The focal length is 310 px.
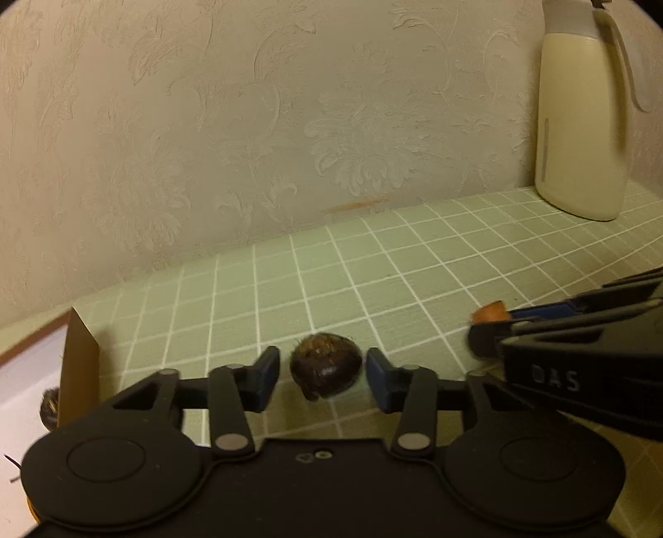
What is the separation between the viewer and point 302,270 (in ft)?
0.843

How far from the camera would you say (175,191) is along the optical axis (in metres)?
0.283

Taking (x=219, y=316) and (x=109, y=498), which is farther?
(x=219, y=316)

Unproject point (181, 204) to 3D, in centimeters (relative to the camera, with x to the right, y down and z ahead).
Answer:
(-15.1, -7.9, 29.2)

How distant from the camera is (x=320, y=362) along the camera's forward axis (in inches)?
5.32

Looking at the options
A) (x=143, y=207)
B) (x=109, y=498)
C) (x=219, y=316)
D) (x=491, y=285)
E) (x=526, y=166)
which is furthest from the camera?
(x=526, y=166)

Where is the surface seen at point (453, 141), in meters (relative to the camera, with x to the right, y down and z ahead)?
(0.148, -0.161, 0.311)

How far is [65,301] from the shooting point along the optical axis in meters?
0.305

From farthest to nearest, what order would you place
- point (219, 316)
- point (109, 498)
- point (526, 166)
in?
point (526, 166), point (219, 316), point (109, 498)

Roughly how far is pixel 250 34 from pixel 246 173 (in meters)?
0.145

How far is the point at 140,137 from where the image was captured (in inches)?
9.54

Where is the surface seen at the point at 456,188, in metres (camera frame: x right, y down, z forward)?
(0.162, -0.112, 0.346)

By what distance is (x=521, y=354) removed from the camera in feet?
0.276

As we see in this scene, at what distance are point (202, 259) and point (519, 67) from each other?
44.7cm

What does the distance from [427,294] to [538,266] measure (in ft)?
0.346

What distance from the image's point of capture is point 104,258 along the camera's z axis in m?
0.297

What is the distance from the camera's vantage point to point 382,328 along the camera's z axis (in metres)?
0.192

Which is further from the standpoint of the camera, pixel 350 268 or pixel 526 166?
pixel 526 166

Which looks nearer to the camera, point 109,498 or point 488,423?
point 109,498

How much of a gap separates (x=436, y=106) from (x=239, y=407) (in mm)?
340

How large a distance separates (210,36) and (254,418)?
31.4cm

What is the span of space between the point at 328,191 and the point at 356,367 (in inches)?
8.91

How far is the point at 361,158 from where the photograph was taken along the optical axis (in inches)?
12.11
